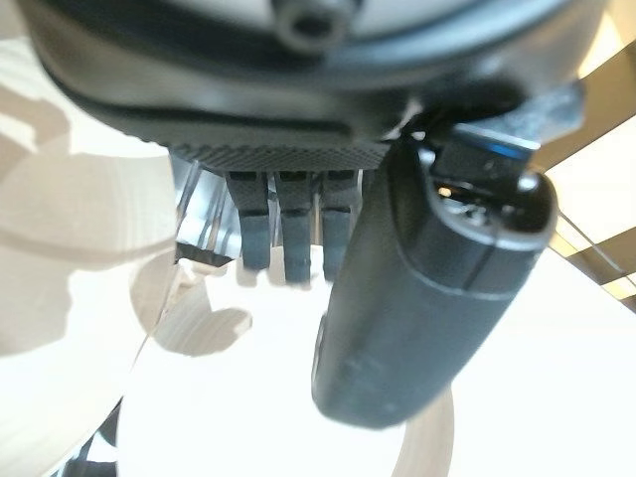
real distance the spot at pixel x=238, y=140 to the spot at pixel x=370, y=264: 1.4 in
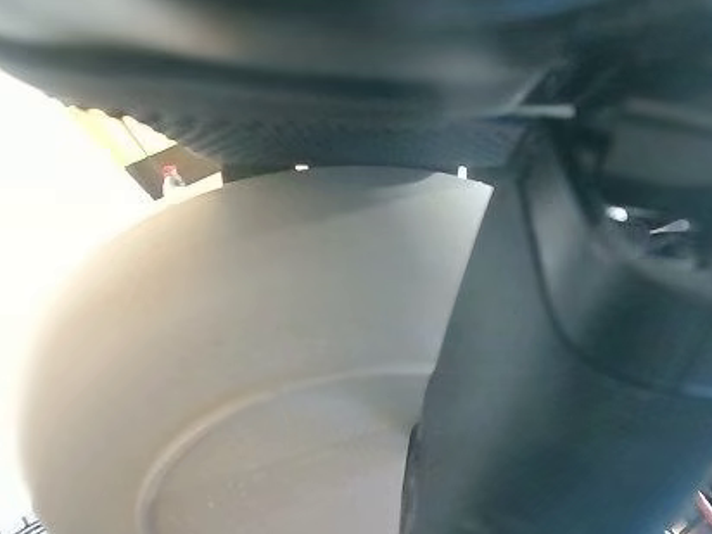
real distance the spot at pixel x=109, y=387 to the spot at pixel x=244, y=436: 0.9 in
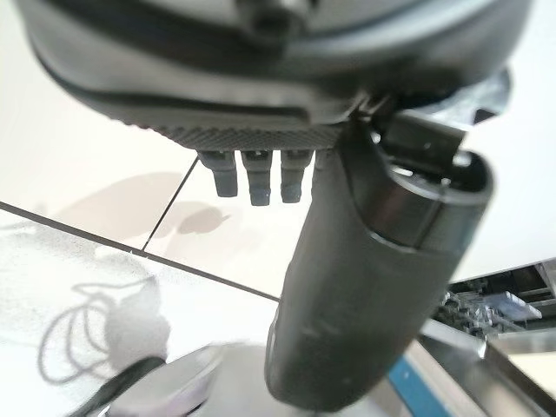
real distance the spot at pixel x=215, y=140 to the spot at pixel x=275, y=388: 3.4 in
